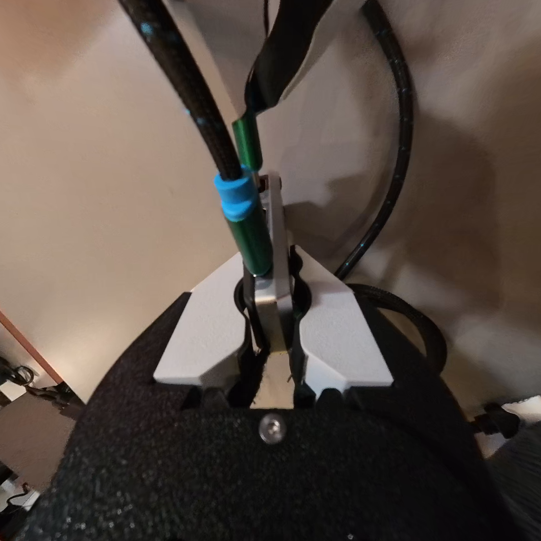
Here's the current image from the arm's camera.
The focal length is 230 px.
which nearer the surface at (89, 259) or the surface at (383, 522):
the surface at (383, 522)
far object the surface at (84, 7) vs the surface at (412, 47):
the surface at (84, 7)
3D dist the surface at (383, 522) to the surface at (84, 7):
260 millimetres
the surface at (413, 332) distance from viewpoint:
175 millimetres
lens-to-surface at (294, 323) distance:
85 millimetres
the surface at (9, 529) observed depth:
1014 millimetres
